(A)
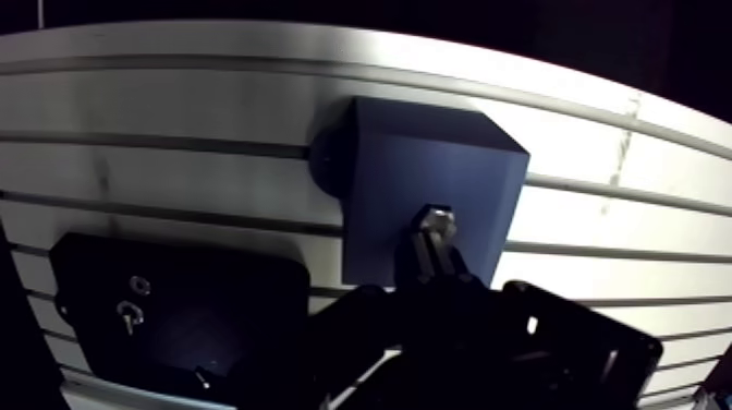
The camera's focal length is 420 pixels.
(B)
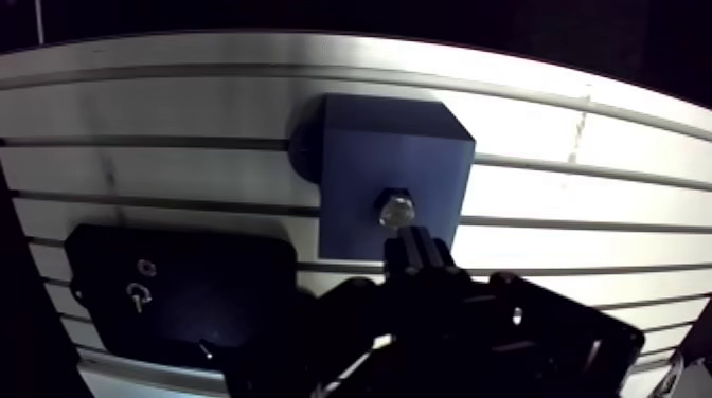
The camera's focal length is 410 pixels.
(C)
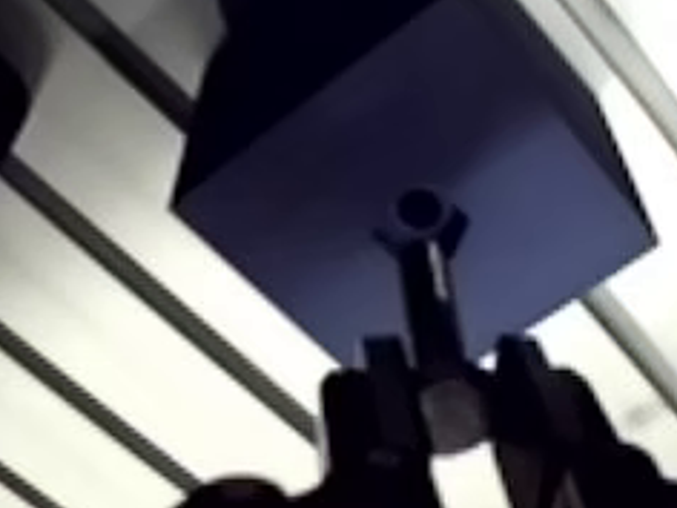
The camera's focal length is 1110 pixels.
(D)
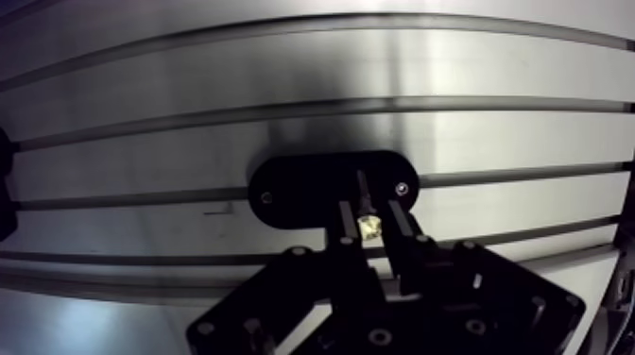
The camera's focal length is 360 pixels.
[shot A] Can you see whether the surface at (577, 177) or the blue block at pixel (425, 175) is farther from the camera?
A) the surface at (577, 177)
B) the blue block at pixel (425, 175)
A) the surface at (577, 177)
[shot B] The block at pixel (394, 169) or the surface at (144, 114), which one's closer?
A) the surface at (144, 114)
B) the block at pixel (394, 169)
B) the block at pixel (394, 169)
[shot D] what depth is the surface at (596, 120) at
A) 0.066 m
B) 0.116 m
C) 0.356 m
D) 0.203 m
D) 0.203 m
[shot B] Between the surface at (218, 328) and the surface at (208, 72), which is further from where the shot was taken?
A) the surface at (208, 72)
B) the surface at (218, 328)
B) the surface at (218, 328)
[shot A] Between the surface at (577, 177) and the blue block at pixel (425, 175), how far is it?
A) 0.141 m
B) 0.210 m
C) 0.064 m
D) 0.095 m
A) 0.141 m
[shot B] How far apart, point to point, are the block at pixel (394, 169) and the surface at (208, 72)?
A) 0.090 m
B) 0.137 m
B) 0.137 m
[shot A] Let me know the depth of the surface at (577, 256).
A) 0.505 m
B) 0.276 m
B) 0.276 m
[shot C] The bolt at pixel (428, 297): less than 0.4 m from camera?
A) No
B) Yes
B) Yes
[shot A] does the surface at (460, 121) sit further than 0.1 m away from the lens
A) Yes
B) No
A) Yes
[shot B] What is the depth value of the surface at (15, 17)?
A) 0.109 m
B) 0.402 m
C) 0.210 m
C) 0.210 m
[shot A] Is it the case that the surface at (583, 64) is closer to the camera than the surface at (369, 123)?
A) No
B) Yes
A) No
